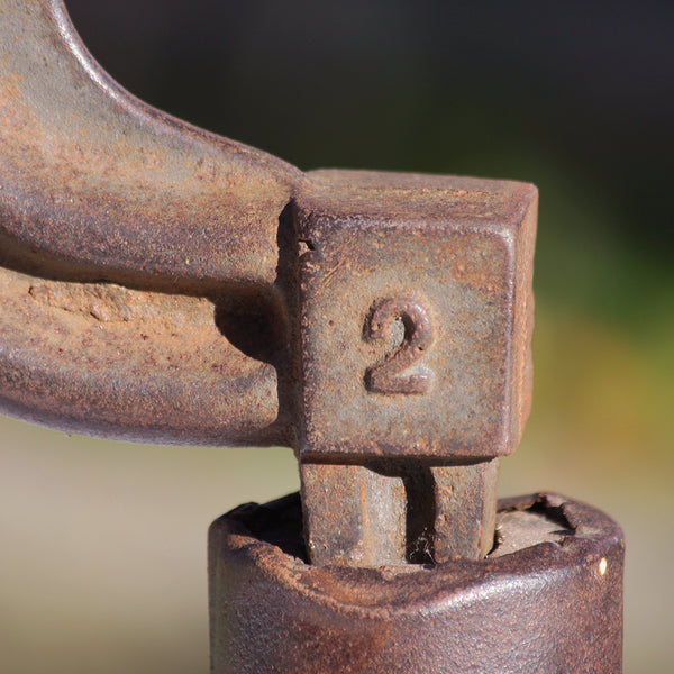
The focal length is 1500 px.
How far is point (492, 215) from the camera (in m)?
0.152
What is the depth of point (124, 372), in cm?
15.9
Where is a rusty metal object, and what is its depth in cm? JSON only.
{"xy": [418, 602], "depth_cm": 15.4}
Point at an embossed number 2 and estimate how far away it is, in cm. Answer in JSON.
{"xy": [404, 352], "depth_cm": 15.1}
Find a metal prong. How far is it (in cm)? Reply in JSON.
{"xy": [398, 511], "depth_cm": 16.3}
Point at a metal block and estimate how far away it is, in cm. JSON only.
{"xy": [413, 315], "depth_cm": 15.1}
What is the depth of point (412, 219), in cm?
15.1
